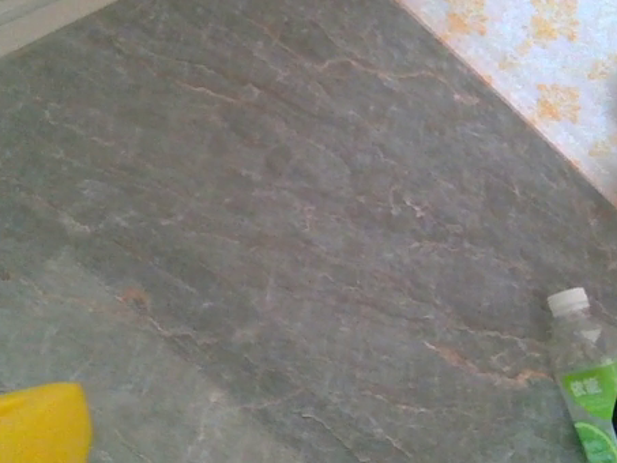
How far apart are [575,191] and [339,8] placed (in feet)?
1.071

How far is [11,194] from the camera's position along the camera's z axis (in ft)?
1.095

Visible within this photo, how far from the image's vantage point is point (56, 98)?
0.369 meters

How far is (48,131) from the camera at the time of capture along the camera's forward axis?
358 millimetres

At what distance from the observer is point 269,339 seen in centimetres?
36.6

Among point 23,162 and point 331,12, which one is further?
point 331,12

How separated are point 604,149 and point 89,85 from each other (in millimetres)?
520

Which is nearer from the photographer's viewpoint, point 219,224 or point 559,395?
point 219,224

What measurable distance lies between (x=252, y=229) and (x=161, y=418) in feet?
0.453

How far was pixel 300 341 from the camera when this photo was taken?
0.374 meters

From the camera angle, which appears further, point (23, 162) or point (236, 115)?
point (236, 115)

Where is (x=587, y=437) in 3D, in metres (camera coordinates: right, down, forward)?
(0.225, 0.166, 0.424)

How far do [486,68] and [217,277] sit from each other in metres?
0.403

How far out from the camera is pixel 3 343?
0.303 metres

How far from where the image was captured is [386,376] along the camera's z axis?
1.282ft

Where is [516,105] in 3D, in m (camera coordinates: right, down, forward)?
(0.238, -0.144, 0.590)

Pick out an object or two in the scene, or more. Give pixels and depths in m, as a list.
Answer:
- green-labelled bottle (587, 383): 0.420 m

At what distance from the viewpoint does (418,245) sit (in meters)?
0.452
